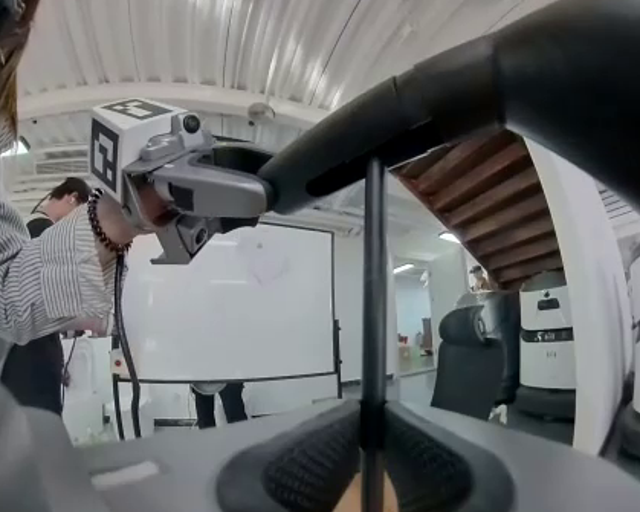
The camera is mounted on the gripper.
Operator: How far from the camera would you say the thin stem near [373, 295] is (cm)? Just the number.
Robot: 10.3
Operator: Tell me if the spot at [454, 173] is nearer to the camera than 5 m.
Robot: yep
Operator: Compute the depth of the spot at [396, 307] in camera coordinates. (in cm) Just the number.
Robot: 374.6
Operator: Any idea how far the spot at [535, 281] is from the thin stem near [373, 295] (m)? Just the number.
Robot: 1.889
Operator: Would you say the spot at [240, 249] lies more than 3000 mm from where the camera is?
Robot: nope
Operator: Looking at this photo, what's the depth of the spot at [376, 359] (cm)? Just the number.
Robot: 9.3
